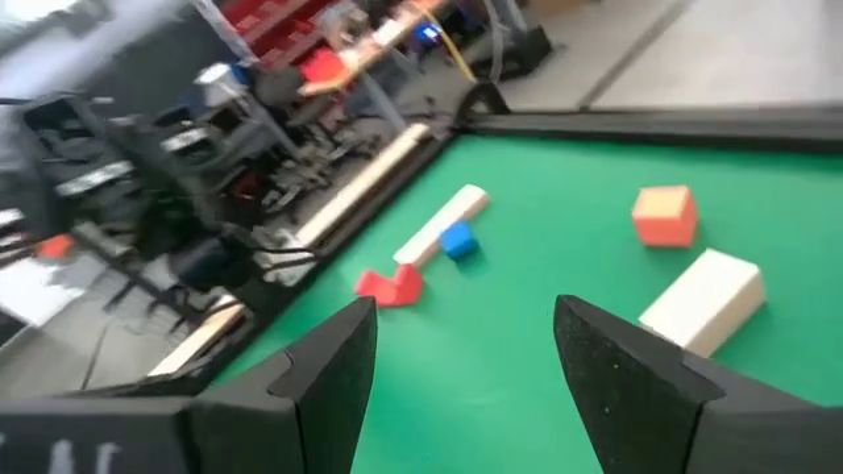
The small orange-pink cube width? Use centimeters. Leave out the unit.
Answer: 4.5
Estimate depth: the small orange-pink cube. Use centimeters. Leave out the unit.
Answer: 28.3
